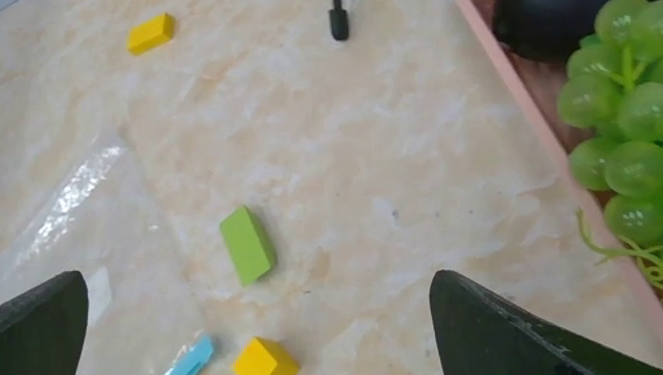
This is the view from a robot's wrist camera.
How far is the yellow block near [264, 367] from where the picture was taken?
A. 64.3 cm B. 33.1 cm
B
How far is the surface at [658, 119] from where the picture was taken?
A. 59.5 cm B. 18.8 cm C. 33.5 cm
B
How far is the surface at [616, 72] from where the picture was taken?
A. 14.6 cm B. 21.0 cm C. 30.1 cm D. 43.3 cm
B
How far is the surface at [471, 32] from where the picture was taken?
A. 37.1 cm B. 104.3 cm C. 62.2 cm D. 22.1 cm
A
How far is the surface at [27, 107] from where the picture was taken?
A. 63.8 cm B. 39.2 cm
A
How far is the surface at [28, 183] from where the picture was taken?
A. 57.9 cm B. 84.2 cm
A
